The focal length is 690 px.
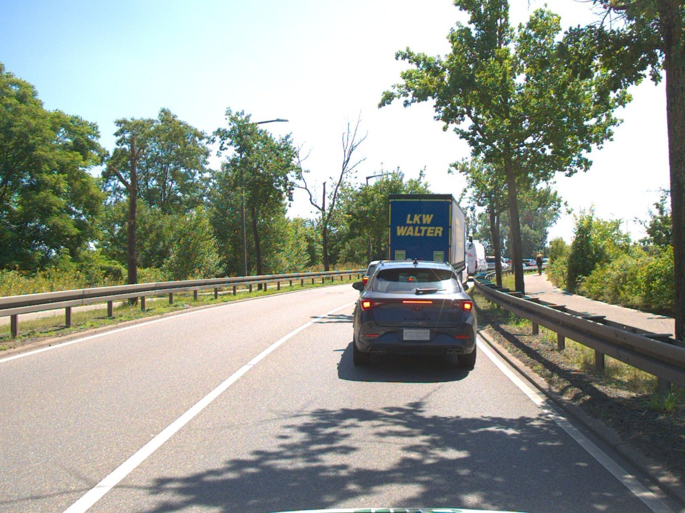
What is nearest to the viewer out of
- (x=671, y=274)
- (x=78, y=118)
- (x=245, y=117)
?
(x=671, y=274)

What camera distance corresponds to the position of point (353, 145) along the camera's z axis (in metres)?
42.9

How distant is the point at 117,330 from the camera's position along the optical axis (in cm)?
1422

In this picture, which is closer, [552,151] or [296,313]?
[296,313]

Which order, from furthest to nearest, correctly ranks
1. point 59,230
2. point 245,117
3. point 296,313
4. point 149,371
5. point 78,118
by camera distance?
1. point 78,118
2. point 59,230
3. point 245,117
4. point 296,313
5. point 149,371

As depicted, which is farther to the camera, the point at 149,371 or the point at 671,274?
the point at 671,274

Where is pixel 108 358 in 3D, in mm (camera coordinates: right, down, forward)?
(-3455, 1442, 10365)

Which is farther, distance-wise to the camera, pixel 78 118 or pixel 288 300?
pixel 78 118

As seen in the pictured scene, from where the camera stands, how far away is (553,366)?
8.78 m

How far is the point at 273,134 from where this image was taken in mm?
30174

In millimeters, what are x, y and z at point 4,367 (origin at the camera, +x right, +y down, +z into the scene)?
(-4577, 1441, 9594)

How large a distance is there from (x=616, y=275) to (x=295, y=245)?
35.2 meters

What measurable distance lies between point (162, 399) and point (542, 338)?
268 inches

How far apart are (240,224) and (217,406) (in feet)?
123

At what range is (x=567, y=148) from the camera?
18760 mm

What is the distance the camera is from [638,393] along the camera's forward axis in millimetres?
6829

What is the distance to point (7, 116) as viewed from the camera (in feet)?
111

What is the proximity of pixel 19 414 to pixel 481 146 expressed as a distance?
15.2m

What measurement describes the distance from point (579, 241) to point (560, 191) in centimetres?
237

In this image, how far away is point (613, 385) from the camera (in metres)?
7.18

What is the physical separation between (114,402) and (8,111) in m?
30.3

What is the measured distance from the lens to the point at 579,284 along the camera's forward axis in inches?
1011

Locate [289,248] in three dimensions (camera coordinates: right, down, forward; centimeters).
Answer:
(-383, -57, 5030)
